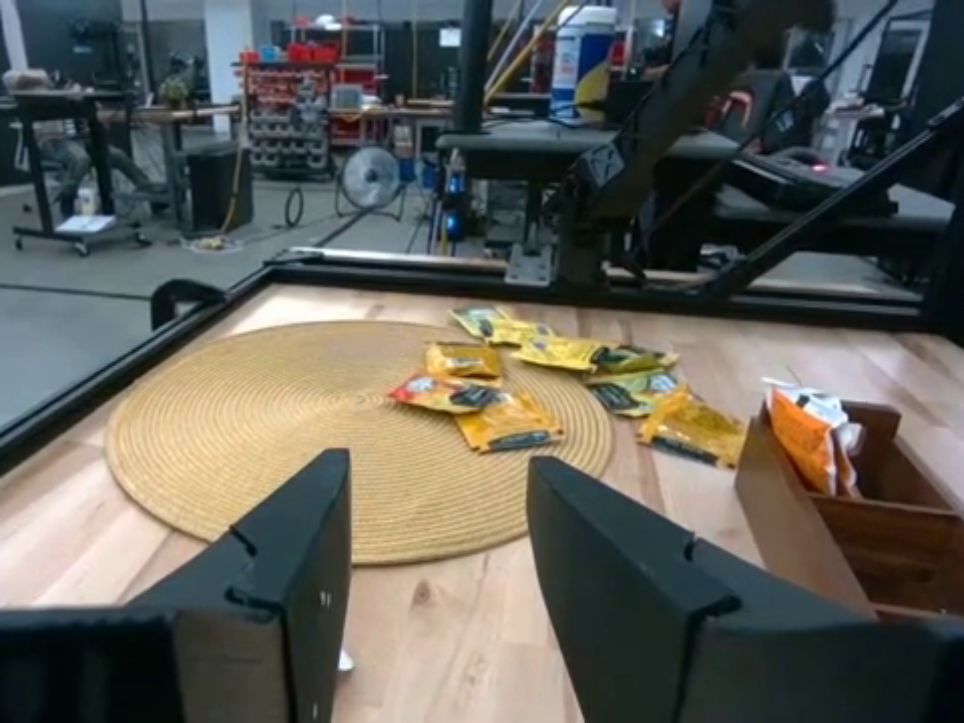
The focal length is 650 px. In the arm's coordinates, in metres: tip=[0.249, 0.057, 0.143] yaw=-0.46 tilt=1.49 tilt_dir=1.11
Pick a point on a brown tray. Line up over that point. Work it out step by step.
Brown tray: at (880, 549)
Spot straight below the gripper: below the picture
Gap right in the picture ≈ 0.228 m
Gap up in the picture ≈ 0.157 m
Picture right, in the arm's axes = (cos(yaw), sin(yaw)) = (cos(-0.46), sin(-0.46)) = (0.896, -0.444)
Picture up, in the arm's axes = (-sin(yaw), cos(yaw)) = (0.444, 0.896)
Move = gap right · picture right + gap up · picture up = 0.228 · (0.896, -0.444) + 0.157 · (0.444, 0.896) = (0.274, 0.039) m
New position = tip + move = (0.249, 0.057) + (0.274, 0.039) = (0.523, 0.096) m
Length of the move = √(0.274² + 0.039²) = 0.277 m
Lined up before moving (within 0.02 m)? 0.277 ≥ 0.02, so no
